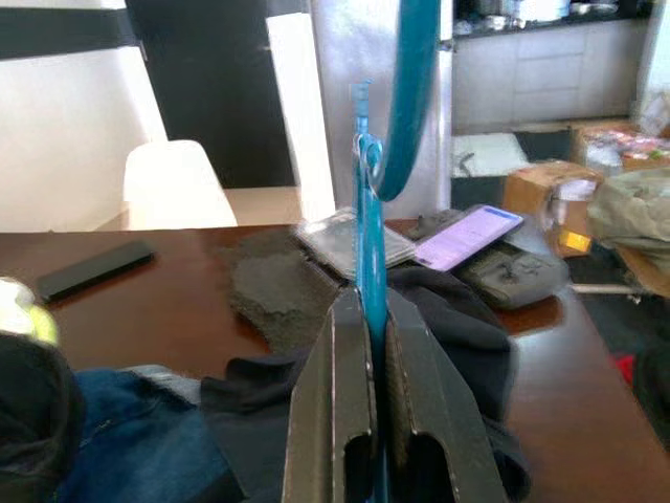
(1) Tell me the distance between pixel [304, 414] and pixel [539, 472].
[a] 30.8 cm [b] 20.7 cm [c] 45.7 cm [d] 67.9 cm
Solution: a
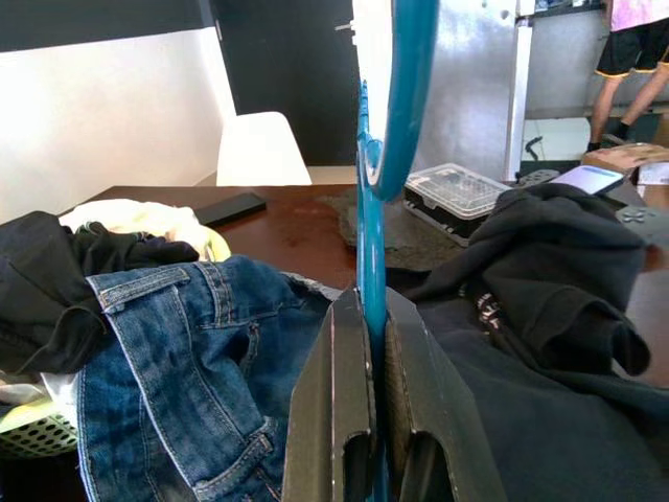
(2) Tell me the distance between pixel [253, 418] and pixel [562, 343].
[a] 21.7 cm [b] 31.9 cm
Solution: a
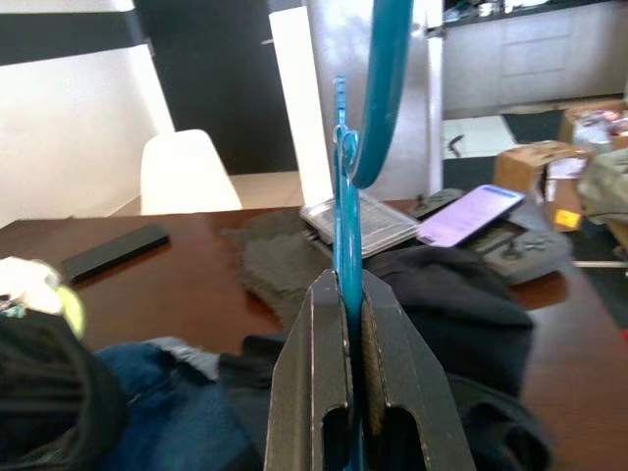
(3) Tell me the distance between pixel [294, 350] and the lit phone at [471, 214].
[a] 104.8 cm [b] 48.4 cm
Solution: b
